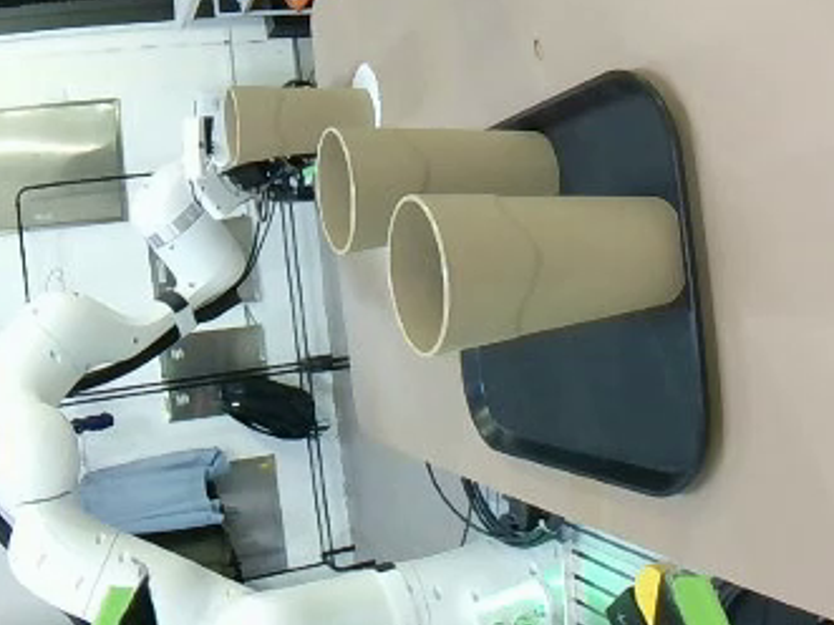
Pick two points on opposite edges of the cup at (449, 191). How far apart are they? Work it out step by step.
Real size ≈ 16.8 cm
Opposite edges: (318, 191), (555, 191)
Apparent size = 555 − 318 = 237 px
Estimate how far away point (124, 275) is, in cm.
420.0
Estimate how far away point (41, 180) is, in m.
4.07
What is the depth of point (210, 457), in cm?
422.5
